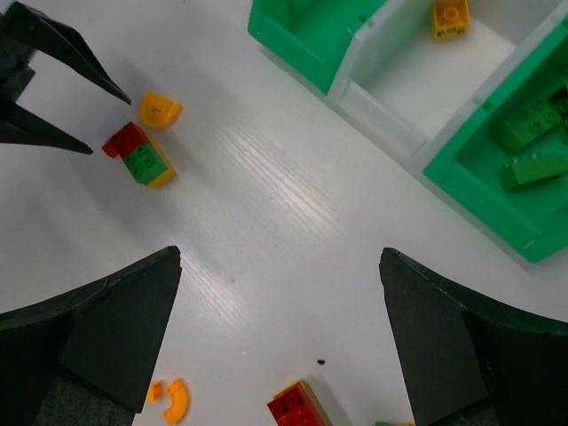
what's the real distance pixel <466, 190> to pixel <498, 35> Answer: Roughly 181 mm.
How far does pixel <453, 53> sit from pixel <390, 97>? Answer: Roughly 78 mm.
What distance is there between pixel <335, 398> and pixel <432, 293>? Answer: Roughly 282 mm.
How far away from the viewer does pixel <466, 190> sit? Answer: Roughly 302 mm.
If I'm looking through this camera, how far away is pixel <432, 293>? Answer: Roughly 93 mm.
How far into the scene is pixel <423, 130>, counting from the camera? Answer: Roughly 353 mm.
